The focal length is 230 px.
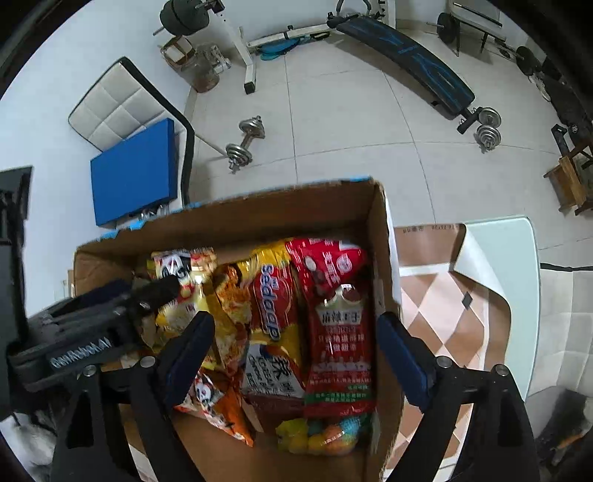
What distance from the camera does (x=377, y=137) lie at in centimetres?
98.2

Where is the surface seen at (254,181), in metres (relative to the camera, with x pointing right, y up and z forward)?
(-0.254, 0.352, 1.114)

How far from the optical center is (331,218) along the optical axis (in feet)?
0.56

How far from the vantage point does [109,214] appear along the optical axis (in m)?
0.62

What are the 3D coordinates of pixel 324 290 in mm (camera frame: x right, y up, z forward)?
(17, -33, 184)

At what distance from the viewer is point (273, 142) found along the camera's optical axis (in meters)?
1.12

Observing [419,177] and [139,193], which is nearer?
[139,193]

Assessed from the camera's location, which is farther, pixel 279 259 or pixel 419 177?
pixel 419 177

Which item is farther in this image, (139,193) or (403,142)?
(403,142)

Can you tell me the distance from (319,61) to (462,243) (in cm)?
154.0

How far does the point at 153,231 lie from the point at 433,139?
119.0cm

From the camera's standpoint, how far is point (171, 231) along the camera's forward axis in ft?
0.56

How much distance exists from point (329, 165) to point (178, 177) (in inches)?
26.53

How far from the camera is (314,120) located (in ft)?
3.53

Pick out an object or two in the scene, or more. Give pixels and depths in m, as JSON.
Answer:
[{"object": "red packet", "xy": [341, 334], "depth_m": 0.183}, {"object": "tabletop", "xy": [445, 297], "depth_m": 0.199}, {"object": "sedaap packet", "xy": [274, 308], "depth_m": 0.190}]

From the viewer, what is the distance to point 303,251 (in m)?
0.19

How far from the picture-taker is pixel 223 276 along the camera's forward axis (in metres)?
0.22

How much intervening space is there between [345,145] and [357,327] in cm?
102.5
